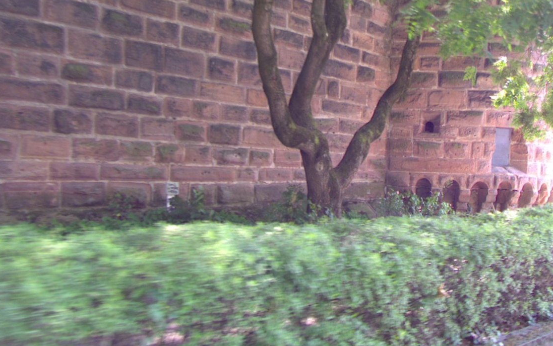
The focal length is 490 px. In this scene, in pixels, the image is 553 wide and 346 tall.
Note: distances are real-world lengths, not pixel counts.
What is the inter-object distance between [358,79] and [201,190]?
5.48 meters

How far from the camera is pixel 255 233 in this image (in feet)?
27.6

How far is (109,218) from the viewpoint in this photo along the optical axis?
8.25 meters

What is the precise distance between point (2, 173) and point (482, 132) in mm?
10287

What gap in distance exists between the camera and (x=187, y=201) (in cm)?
834

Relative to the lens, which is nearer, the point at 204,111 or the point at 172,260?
the point at 172,260

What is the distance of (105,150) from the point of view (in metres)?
8.43

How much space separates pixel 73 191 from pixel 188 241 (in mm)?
2081

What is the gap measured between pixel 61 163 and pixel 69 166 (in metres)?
0.12

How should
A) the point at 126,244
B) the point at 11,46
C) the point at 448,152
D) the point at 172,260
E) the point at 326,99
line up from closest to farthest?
1. the point at 172,260
2. the point at 126,244
3. the point at 11,46
4. the point at 326,99
5. the point at 448,152

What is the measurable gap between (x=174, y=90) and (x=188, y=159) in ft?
4.05

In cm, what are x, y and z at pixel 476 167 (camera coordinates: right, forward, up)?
(506, 1207, 15)

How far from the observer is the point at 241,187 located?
1003cm

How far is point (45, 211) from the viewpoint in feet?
26.1

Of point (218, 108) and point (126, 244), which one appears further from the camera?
point (218, 108)

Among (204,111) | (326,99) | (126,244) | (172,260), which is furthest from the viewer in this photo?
(326,99)

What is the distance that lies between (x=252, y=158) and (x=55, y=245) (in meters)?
4.43

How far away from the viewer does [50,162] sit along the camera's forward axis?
7987 millimetres

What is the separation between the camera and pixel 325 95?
11.3 meters

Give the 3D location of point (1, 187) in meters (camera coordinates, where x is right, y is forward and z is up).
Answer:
(-4.04, 7.63, -0.21)

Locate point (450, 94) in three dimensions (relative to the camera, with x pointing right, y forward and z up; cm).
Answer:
(437, 1211, 190)

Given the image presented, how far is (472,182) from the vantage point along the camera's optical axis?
12055mm
